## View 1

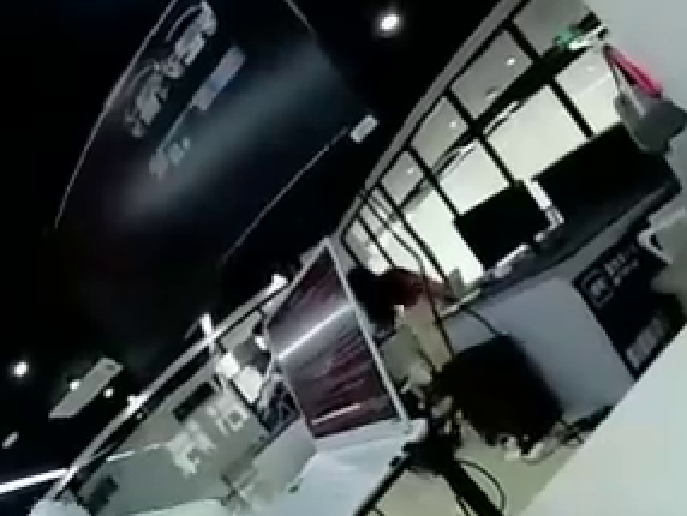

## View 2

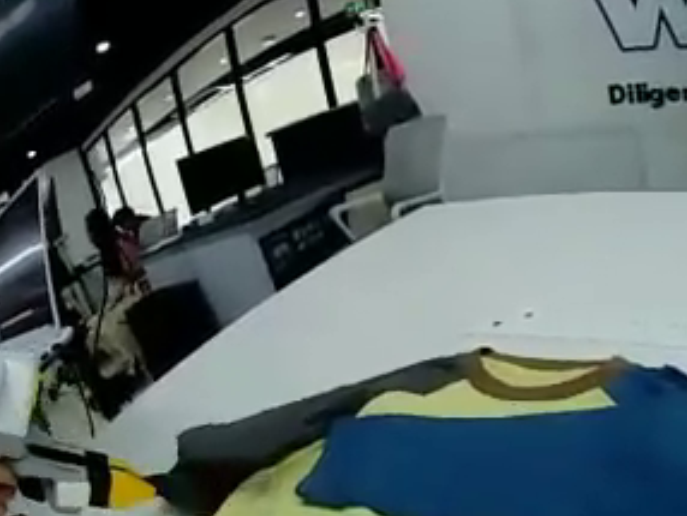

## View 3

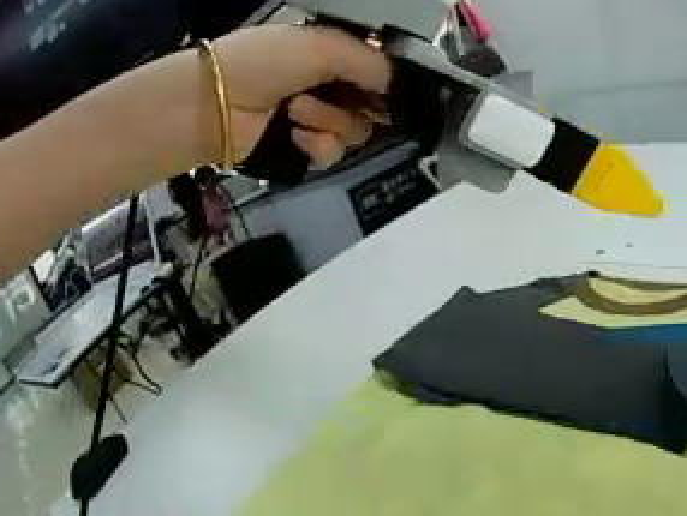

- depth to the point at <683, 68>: 2.05 m
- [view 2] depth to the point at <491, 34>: 2.42 m
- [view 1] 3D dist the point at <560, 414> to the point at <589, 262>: 0.86 m
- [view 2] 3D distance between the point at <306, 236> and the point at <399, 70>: 1.03 m
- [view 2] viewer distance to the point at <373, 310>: 0.65 m
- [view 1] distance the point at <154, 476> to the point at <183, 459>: 0.42 m
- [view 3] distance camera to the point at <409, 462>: 0.31 m
